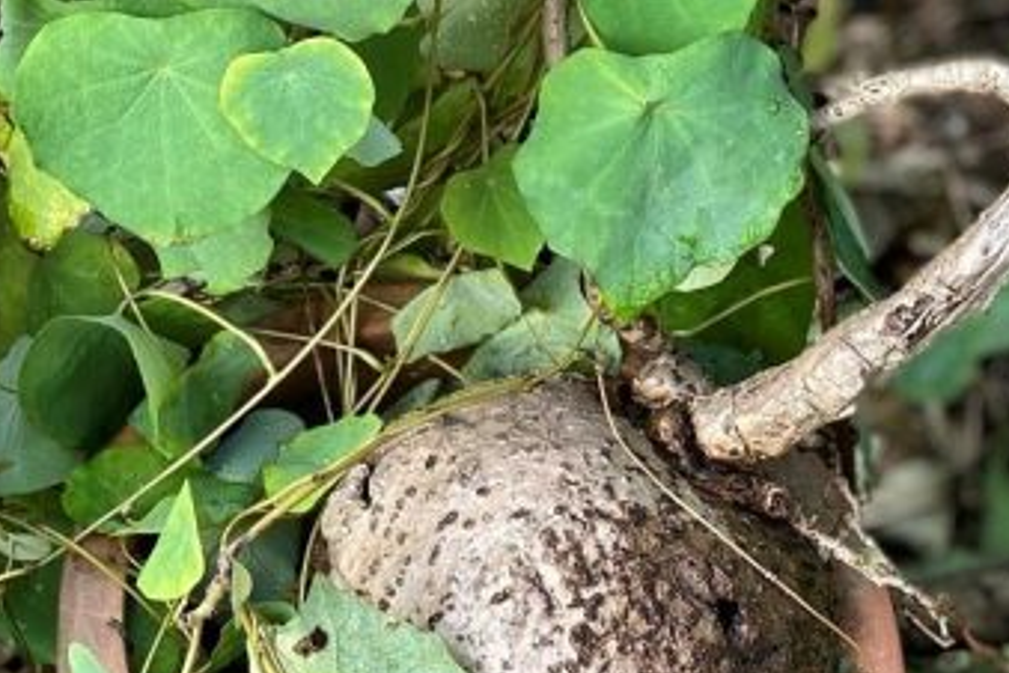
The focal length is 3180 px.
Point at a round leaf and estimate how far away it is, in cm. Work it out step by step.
Pixel: (662, 162)
Edges: (537, 218), (796, 102)
Size in the image = √((796 - 537)² + (218 - 102)²) = 284 px
Actual size ≈ 6.1 cm
Depth = focal length × actual size / size in the image = 3180 × 6.1 / 284 = 68.3 cm
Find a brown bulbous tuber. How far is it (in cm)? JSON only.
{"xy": [641, 573], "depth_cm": 69.4}
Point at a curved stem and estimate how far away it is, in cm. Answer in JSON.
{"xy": [936, 284], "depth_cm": 67.5}
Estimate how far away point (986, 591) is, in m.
0.95
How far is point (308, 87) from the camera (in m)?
0.68
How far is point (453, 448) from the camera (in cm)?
71.8
